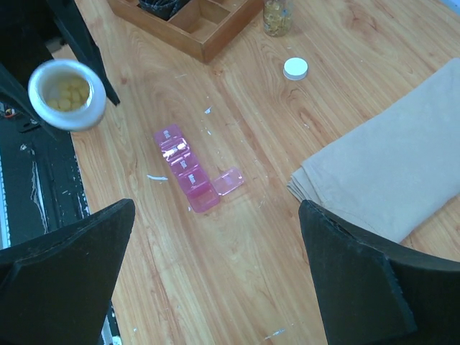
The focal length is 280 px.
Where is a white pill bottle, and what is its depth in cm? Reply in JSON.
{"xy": [52, 73], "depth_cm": 19.4}
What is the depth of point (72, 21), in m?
0.217
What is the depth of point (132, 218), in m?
0.152
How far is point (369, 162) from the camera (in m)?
0.372
